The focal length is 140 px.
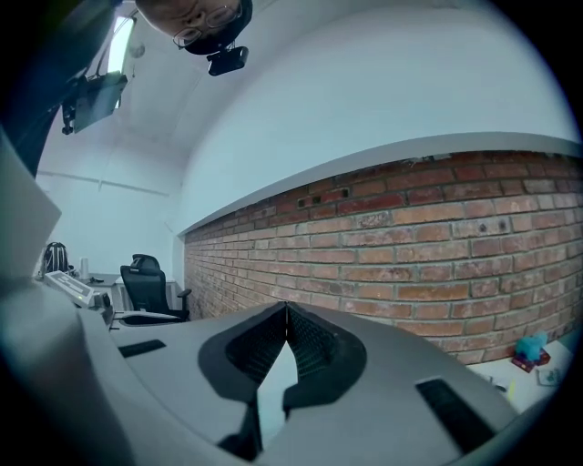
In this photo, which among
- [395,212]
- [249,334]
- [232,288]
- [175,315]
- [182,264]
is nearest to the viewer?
[249,334]

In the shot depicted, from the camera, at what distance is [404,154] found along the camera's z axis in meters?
0.291

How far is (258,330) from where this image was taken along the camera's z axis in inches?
2.74

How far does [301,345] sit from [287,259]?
55.1cm

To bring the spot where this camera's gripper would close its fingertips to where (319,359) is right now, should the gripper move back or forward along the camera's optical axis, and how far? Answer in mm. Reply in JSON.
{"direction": "back", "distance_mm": 46}

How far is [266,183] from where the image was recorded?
0.547 meters

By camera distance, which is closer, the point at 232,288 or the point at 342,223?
the point at 342,223

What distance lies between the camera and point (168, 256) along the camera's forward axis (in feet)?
6.254

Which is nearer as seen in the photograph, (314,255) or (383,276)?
(383,276)

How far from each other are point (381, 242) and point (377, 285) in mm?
139

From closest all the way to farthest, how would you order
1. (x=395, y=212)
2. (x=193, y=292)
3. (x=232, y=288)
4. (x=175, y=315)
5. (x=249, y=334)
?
1. (x=249, y=334)
2. (x=395, y=212)
3. (x=232, y=288)
4. (x=175, y=315)
5. (x=193, y=292)

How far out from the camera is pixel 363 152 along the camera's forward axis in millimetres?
320

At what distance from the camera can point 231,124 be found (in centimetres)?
93.0

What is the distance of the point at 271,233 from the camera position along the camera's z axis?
0.709m

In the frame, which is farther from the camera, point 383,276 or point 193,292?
point 193,292

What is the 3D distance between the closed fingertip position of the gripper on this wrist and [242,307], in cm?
86.3

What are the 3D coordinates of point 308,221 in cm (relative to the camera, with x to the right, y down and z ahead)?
(8.8, -6.6, 57.5)

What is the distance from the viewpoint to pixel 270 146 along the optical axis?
1.844 ft

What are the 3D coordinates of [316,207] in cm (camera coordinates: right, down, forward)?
(12.0, -12.2, 55.5)

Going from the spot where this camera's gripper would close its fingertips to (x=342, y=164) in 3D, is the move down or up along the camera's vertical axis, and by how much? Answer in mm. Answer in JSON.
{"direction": "up", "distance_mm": 284}

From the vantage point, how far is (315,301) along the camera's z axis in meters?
0.514

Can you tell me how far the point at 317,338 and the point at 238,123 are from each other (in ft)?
4.213

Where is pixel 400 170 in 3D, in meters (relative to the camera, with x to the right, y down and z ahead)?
(0.377, -0.224, 0.358)

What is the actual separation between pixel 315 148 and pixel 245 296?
85.2cm

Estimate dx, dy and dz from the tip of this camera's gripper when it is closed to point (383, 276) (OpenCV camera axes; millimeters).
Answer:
(310, 71, 272)

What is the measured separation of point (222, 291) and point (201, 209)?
28.29 inches

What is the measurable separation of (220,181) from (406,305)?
1.156m
